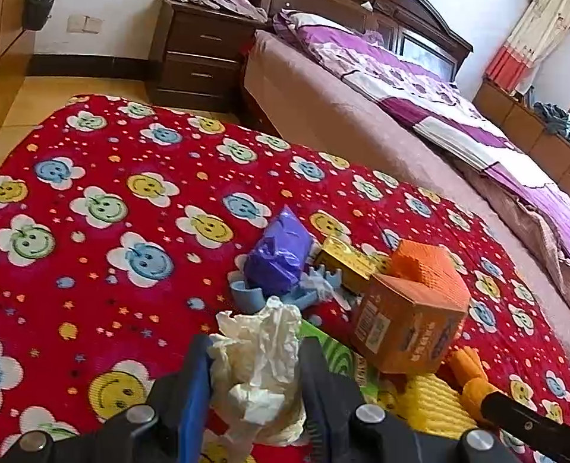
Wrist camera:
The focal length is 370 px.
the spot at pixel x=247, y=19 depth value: 150.2 centimeters
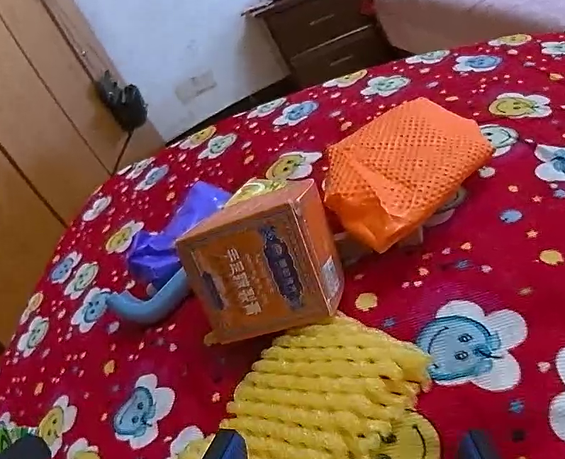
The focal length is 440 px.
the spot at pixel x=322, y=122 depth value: 31.3 centimeters
